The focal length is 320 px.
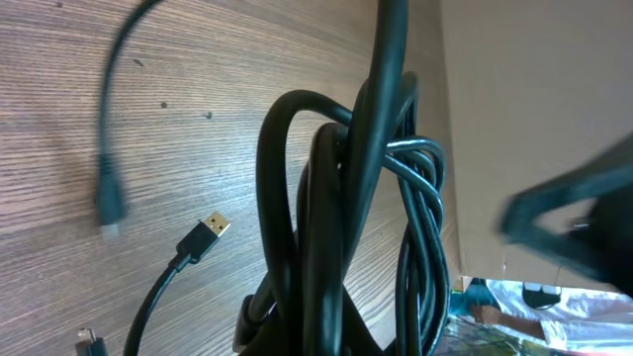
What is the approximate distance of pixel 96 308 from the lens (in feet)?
0.651

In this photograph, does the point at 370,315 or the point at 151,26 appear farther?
the point at 370,315

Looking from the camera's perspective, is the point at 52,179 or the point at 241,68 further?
the point at 241,68

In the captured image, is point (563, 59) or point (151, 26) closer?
point (151, 26)

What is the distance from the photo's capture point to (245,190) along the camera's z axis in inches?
11.68

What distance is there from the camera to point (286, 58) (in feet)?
1.140

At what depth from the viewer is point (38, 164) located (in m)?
0.178

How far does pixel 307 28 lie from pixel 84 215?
301 millimetres

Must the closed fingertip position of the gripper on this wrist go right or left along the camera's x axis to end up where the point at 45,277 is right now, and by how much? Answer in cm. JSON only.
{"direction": "left", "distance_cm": 15.3}

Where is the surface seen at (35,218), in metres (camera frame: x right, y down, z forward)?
(-0.157, 0.022, 0.176)

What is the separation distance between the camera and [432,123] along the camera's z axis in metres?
0.738

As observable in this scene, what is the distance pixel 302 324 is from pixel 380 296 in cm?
48.1

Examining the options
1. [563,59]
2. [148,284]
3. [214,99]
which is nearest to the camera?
[148,284]

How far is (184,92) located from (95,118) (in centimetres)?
6.8

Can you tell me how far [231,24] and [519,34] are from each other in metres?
0.733

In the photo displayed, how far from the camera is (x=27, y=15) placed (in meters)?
0.177

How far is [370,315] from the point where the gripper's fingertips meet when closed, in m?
0.427

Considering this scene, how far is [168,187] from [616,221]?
0.838 feet

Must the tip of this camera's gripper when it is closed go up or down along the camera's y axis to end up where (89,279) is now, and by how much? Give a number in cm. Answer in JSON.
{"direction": "down", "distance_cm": 2.8}

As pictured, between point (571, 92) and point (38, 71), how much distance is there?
2.936 feet

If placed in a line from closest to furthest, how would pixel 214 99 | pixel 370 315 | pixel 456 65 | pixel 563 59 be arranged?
pixel 214 99, pixel 370 315, pixel 563 59, pixel 456 65

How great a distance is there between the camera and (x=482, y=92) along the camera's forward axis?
0.799 metres

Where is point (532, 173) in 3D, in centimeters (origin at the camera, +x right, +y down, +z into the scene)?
(51.9, -1.3, 76.6)

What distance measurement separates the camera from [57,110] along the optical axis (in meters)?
0.186

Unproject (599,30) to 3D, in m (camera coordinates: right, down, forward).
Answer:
(0.585, -0.308, 0.657)

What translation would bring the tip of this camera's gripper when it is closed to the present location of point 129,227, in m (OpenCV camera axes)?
(-0.126, -0.001, 0.120)

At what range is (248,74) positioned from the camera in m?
0.304
